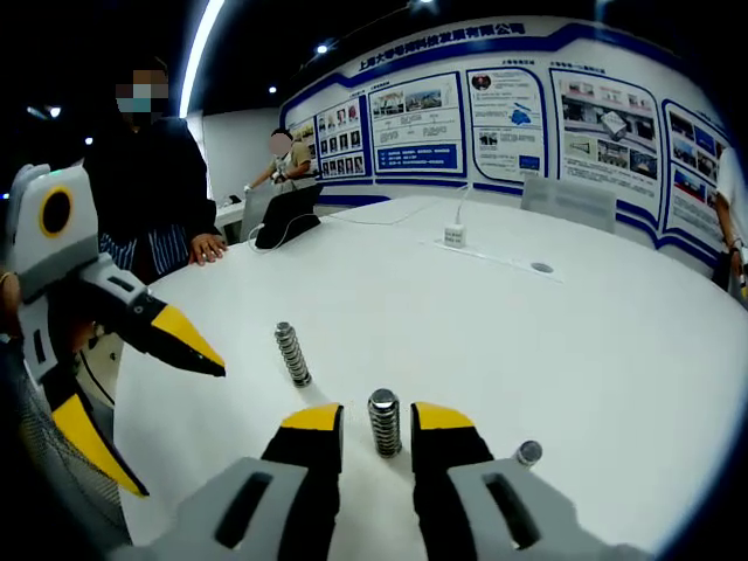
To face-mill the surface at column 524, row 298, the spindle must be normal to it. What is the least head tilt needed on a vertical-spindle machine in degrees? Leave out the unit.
0
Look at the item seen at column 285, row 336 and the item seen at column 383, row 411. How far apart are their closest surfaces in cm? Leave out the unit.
8
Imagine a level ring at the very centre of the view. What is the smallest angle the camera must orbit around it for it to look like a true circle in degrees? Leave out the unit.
64
